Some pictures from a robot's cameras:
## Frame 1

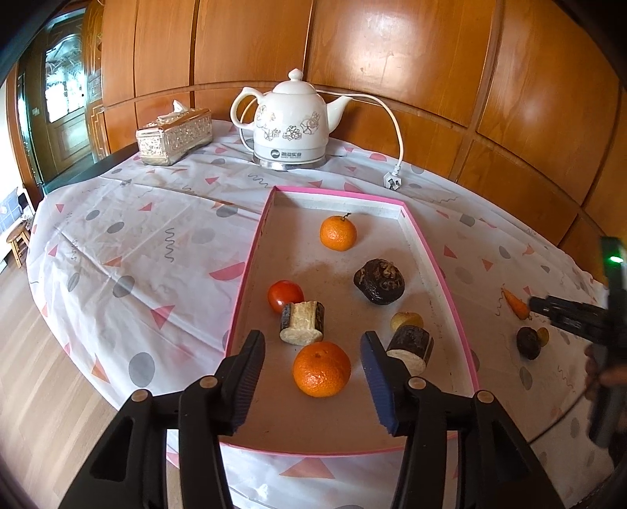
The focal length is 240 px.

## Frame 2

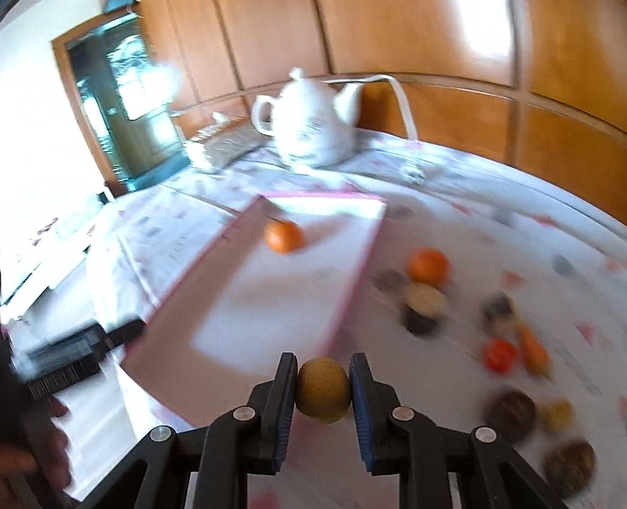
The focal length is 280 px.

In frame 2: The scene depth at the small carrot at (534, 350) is 15.8 cm.
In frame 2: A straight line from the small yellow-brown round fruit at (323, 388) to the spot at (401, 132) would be 50.7 cm long.
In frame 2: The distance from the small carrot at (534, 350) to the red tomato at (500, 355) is 3.8 cm.
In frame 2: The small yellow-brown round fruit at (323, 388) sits 9.7 cm from the camera.
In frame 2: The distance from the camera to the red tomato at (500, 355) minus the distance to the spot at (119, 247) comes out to -30.7 cm.
